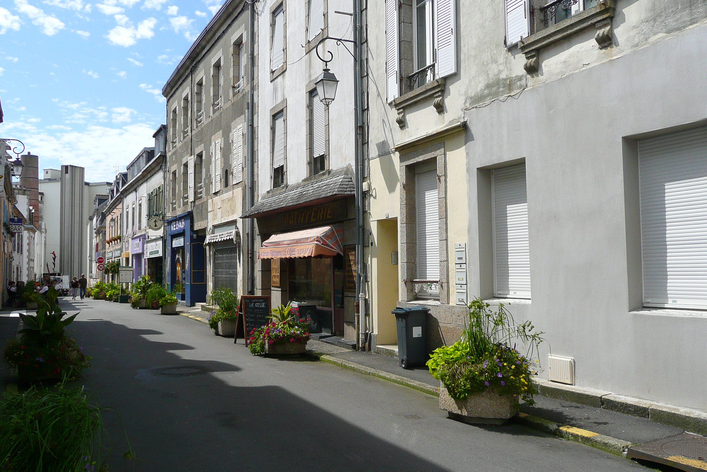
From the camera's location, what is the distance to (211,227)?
2360 centimetres

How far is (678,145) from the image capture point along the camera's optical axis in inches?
271

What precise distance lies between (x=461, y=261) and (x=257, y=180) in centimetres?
1034

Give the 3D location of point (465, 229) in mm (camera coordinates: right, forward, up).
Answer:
(1729, 9946, 109)

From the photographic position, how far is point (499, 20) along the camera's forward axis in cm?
917

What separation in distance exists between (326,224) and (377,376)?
5151 millimetres

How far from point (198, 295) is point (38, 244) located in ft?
185

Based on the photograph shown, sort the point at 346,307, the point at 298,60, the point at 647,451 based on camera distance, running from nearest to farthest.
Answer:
the point at 647,451 < the point at 346,307 < the point at 298,60

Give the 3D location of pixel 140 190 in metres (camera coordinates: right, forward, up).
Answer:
(-12.75, 38.66, 2.74)

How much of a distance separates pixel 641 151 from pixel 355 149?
6.62 m

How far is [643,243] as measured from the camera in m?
7.28

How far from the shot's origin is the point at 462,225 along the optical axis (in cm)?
999

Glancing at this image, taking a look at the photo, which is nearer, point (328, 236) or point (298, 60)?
point (328, 236)

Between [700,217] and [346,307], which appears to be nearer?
[700,217]

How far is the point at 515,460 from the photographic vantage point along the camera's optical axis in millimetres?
5504

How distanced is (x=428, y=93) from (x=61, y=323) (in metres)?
6.71

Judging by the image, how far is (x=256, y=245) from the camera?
18988 millimetres

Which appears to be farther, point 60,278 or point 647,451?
point 60,278

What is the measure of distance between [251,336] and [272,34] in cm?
940

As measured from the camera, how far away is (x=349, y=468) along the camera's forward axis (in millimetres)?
5296

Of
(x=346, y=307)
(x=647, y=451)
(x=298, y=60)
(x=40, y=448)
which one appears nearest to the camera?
(x=40, y=448)

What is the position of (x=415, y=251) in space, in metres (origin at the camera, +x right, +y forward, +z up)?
(1.11, 11.59, -0.28)

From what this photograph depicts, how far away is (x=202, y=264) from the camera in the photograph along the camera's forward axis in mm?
26634
